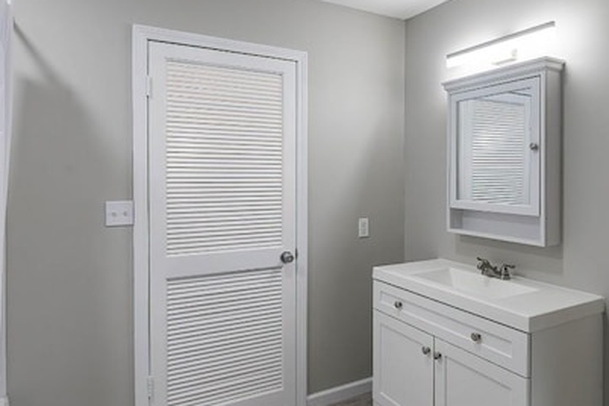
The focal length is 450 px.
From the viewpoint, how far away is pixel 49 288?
2.12 m

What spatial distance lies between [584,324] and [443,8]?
76.5 inches

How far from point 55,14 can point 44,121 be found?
497mm

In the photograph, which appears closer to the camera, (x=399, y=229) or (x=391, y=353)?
(x=391, y=353)

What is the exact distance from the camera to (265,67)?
255 cm

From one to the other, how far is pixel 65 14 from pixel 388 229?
7.13 feet

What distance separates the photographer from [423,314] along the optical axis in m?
2.17

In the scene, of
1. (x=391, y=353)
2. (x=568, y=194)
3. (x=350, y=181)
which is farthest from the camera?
(x=350, y=181)

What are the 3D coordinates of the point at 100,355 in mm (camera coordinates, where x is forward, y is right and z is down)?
(2249, -972, 726)

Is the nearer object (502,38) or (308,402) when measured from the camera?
(502,38)

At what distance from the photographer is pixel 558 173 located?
2.03m

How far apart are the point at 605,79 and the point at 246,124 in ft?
5.79

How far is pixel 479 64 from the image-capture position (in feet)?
8.00

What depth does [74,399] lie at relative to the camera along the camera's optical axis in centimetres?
220

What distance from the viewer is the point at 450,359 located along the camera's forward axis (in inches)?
79.3

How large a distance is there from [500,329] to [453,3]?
1.90m

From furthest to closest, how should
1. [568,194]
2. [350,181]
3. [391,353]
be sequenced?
[350,181]
[391,353]
[568,194]

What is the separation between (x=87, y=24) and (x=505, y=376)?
2.41m

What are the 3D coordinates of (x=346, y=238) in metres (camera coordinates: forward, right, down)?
(2.87, 0.27, 0.22)

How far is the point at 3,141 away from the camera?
1596 mm

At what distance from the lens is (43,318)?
2.12 m

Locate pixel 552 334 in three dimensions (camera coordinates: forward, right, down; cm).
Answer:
(172, 97, 51)

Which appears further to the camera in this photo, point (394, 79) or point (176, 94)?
point (394, 79)
